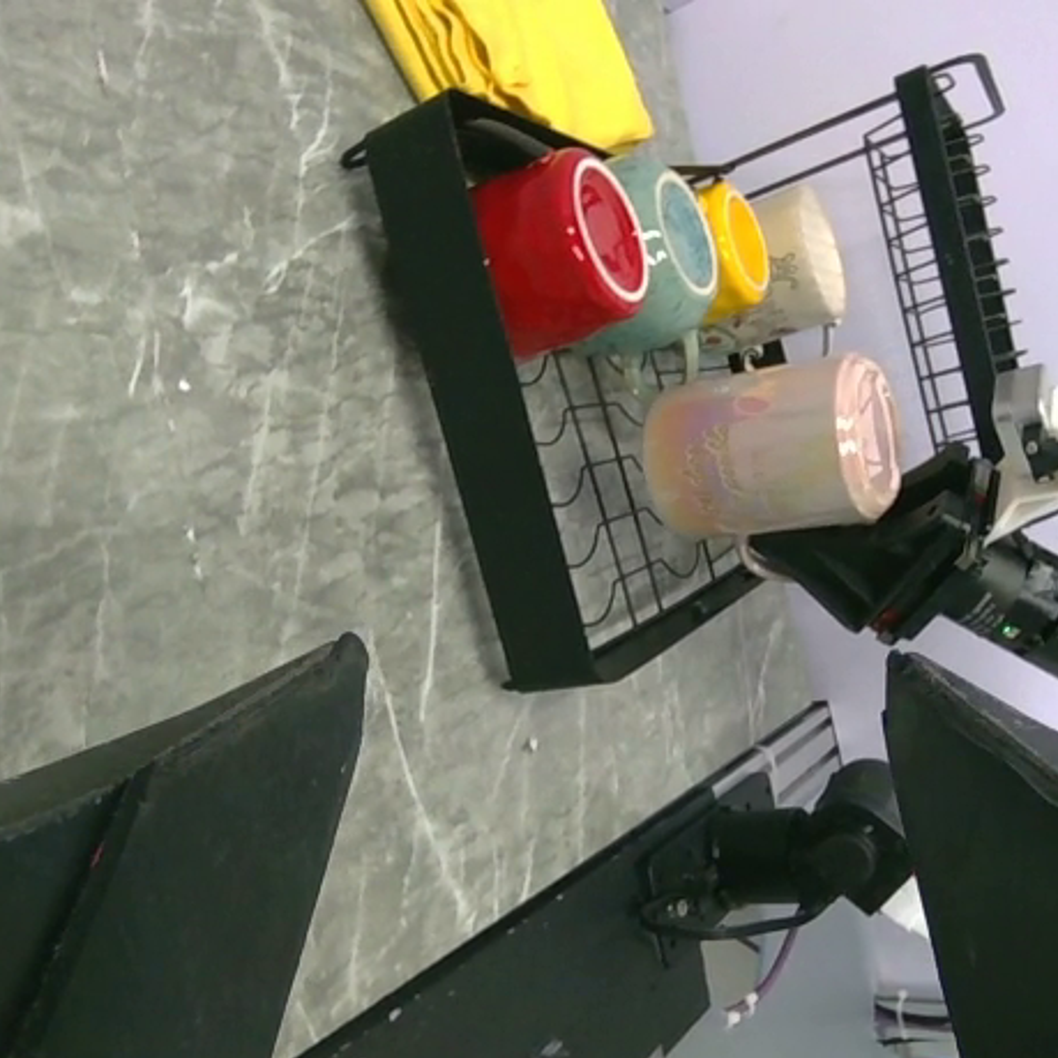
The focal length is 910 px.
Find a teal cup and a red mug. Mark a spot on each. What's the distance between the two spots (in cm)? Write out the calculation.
Teal cup: pixel (674, 229), depth ~ 49.7 cm
Red mug: pixel (556, 220), depth ~ 39.7 cm
Difference across the image ~ 6.3 cm
Depth difference = 49.7 - 39.7 = 10.0 cm
Distance = sqrt(difference across the image**2 + depth difference**2) = sqrt(6.3**2 + 10.0**2) = 11.8 cm
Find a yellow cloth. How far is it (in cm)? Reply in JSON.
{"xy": [547, 58], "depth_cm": 57.8}
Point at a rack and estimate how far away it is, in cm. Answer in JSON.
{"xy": [598, 588], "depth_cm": 53.7}
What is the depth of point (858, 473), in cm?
43.3
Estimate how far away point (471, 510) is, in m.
0.432
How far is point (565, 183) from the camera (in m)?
0.400
